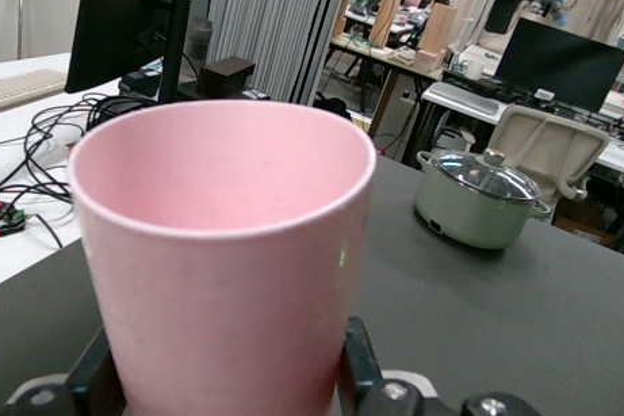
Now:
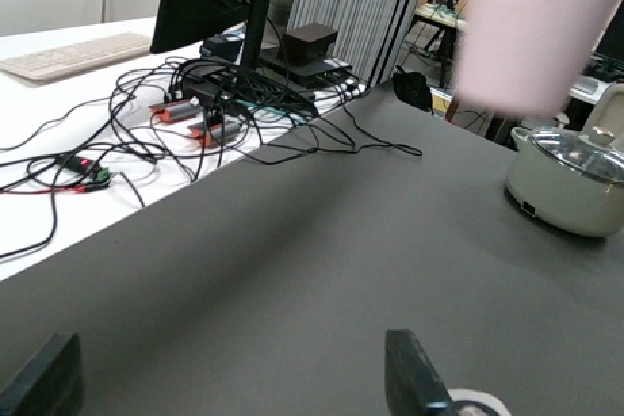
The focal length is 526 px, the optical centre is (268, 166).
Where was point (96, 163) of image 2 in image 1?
[11, 205]
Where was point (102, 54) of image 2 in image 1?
[16, 93]
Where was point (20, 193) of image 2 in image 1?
out of view
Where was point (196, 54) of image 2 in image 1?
[115, 90]
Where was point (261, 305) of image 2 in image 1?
hidden
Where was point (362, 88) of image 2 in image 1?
hidden
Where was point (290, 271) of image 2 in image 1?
hidden
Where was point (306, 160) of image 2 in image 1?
hidden
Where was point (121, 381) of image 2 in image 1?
out of view
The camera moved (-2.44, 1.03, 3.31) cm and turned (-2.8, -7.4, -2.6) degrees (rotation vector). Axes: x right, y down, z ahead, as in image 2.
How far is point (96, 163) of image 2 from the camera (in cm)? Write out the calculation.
Match in image 1: (11, 205)
Lens distortion: small
Without the rotation = (11, 205) rotated by (2.8, 7.4, 2.6) degrees = (90, 168)
Shift in x = 90 - 96 = -6 px, too small to triangulate
Depth by eye ≈ 86.4 cm
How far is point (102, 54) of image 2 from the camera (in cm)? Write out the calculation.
Match in image 1: (16, 93)
Lens distortion: small
Without the rotation = (16, 93) rotated by (2.8, 7.4, 2.6) degrees = (97, 62)
Shift in y = 62 - 54 = 8 px, too small to triangulate
Depth by eye ≈ 127.2 cm
